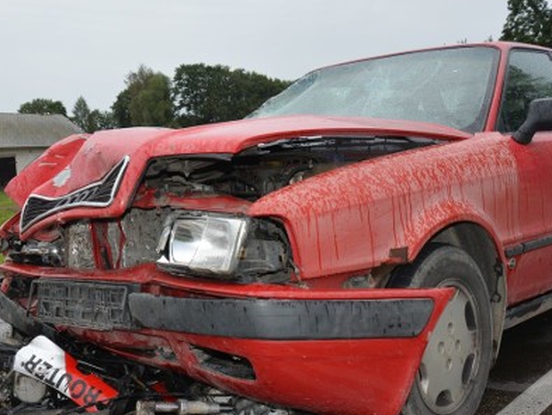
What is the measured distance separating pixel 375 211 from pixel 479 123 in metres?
1.26

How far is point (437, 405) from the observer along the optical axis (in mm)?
2854

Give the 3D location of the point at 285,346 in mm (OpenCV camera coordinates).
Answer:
(31, 445, 2192)

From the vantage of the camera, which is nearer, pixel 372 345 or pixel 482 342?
pixel 372 345

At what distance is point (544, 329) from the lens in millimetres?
4856

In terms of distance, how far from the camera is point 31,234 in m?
2.93

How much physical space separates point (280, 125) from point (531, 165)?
1.57 meters

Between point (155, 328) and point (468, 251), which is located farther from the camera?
point (468, 251)

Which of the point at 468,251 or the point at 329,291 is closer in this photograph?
the point at 329,291

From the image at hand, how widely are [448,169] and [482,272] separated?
56 centimetres

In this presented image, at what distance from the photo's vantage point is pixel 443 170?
2.83 meters

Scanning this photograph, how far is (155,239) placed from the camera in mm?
2736

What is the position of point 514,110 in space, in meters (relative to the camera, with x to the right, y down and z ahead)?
(1.26, -0.51, 3.72)

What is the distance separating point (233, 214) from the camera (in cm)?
232

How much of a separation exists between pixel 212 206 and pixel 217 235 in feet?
0.49

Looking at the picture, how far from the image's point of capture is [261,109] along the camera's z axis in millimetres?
4452

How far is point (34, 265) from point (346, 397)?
1.55 m

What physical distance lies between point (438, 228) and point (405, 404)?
0.69 meters

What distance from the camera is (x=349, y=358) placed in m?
2.30

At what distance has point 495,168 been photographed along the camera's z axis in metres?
3.15

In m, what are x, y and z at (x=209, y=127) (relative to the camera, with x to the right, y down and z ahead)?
(-0.26, -0.31, 2.71)
